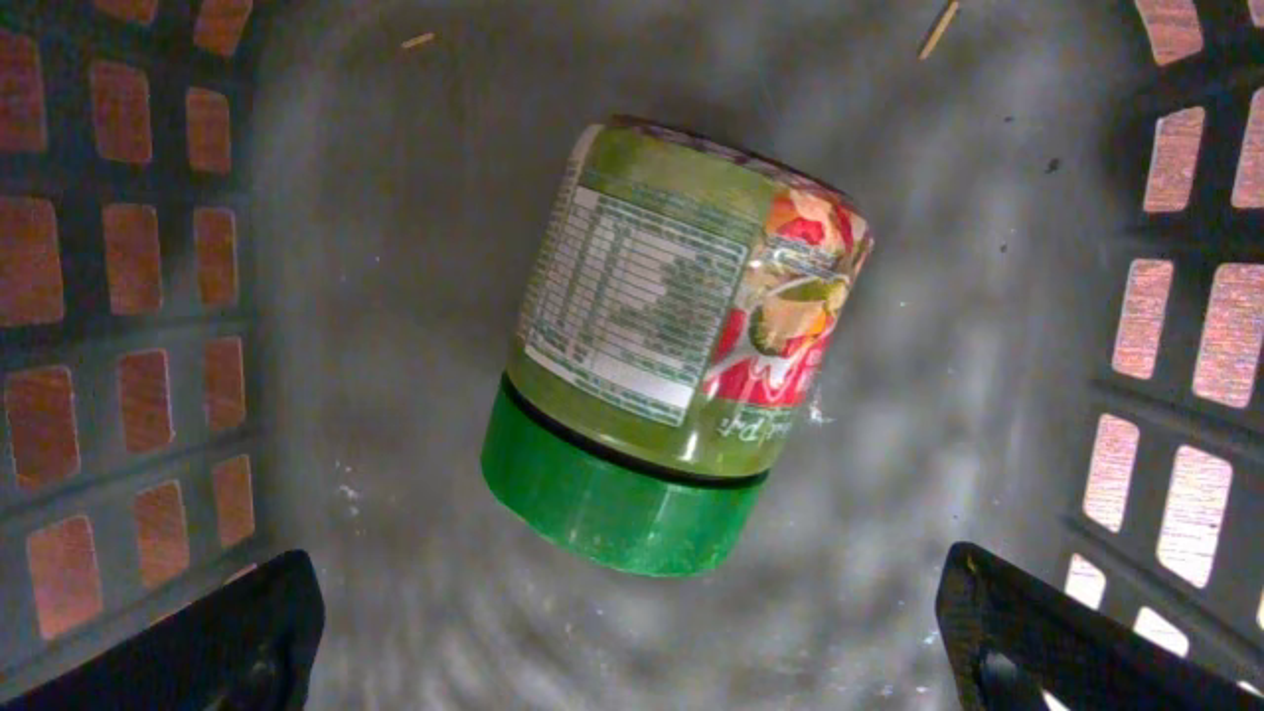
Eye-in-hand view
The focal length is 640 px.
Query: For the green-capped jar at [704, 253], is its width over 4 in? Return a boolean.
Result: False
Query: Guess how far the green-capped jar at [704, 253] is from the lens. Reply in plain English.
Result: Relative to the camera, the green-capped jar at [704, 253] sits at a depth of 11.4 cm.
